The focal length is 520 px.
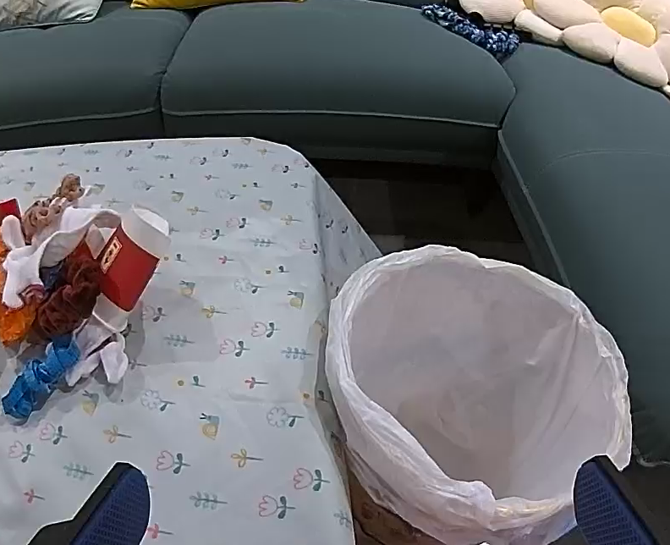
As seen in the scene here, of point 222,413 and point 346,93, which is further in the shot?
point 346,93

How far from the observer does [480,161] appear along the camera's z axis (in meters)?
1.090

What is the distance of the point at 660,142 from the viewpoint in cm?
85.3

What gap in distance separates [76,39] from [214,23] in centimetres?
31.3

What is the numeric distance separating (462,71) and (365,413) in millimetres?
867

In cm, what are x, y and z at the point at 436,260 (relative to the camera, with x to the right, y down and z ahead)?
(8.9, -1.1, 46.0)

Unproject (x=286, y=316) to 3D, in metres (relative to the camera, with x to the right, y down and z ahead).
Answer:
(-0.040, 0.036, 0.434)

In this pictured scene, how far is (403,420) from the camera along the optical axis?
59.4cm

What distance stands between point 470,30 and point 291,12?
16.18 inches

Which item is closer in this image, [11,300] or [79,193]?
[11,300]

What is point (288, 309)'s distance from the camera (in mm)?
439

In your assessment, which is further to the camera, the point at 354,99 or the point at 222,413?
the point at 354,99

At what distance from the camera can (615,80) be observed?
1.043 meters

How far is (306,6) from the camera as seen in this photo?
1133mm

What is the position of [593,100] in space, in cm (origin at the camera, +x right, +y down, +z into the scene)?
(52.5, -36.8, 95.3)

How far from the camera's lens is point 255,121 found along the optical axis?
0.978m

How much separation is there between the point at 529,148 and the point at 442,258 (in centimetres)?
54.8

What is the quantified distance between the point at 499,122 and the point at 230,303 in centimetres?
78.3

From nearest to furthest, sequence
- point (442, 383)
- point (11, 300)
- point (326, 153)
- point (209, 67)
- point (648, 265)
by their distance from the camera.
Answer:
point (11, 300) < point (442, 383) < point (648, 265) < point (209, 67) < point (326, 153)

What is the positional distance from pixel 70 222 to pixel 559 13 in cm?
131.0

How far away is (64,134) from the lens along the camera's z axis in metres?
0.935

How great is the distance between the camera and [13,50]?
0.955m

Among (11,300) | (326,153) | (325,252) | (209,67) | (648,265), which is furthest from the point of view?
(326,153)
